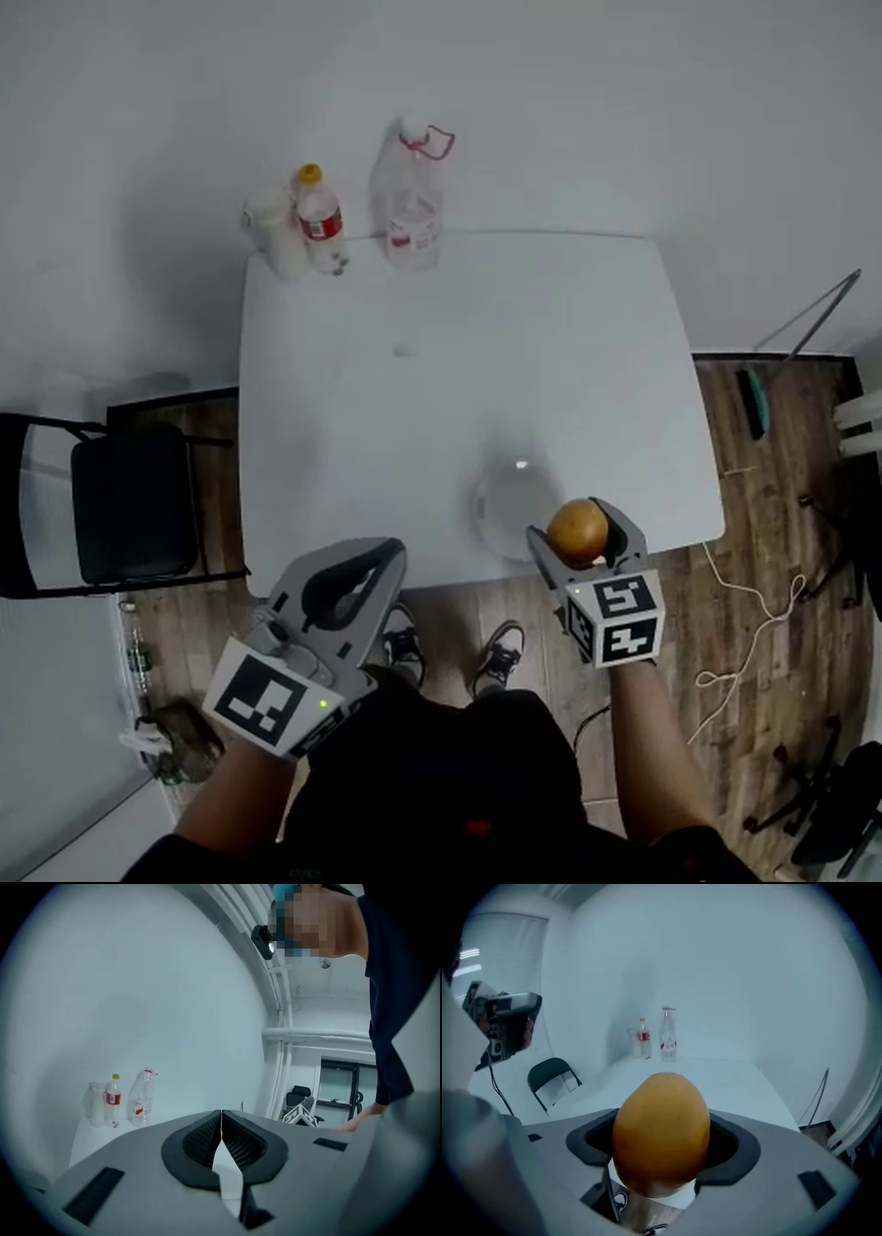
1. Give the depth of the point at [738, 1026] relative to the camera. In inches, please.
It's about 18.2 inches away.
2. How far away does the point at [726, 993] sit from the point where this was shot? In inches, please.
16.6 inches, roughly.
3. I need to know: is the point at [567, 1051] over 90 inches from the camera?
No.
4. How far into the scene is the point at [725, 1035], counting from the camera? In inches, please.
Depth: 19.9 inches.
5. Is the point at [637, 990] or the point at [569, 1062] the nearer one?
It's the point at [637, 990].
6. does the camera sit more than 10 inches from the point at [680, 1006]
Yes.
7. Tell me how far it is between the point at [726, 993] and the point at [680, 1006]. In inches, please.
Around 9.9 inches.
